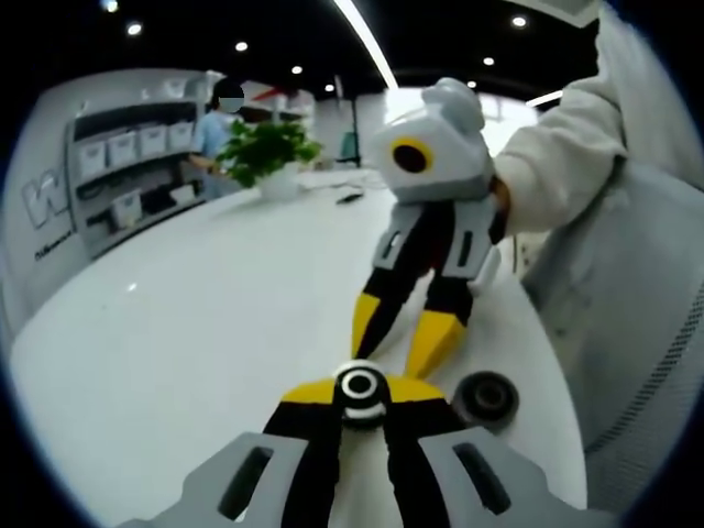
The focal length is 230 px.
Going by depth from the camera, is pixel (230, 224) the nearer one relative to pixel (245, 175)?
yes
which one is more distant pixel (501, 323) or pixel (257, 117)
pixel (257, 117)
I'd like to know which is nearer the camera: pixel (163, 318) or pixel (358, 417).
pixel (358, 417)
